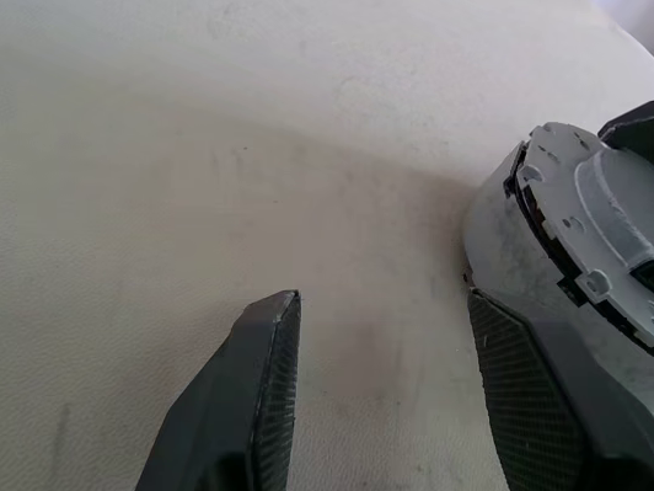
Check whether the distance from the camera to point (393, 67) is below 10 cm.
no
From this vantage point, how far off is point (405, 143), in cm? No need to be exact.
20 cm
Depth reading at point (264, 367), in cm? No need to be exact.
7 cm
